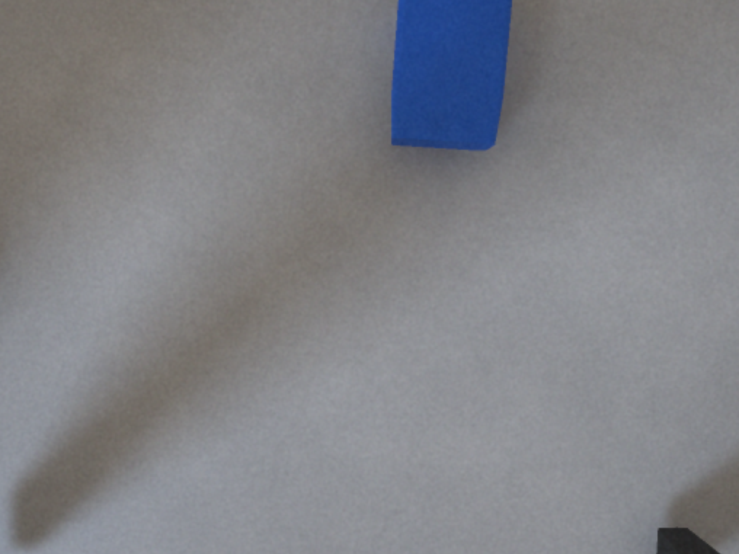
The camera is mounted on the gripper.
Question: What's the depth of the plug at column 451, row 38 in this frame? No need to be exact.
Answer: Around 7 cm

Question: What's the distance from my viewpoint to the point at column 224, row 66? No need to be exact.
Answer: Around 8 cm

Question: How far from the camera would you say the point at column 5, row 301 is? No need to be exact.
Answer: Around 9 cm

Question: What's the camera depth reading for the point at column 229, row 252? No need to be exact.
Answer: Around 9 cm

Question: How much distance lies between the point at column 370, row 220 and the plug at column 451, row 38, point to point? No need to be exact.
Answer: Around 3 cm

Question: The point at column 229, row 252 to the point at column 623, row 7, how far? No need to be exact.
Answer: Around 7 cm

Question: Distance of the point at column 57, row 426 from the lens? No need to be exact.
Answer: Around 9 cm

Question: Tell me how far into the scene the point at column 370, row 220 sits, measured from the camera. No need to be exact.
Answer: Around 9 cm

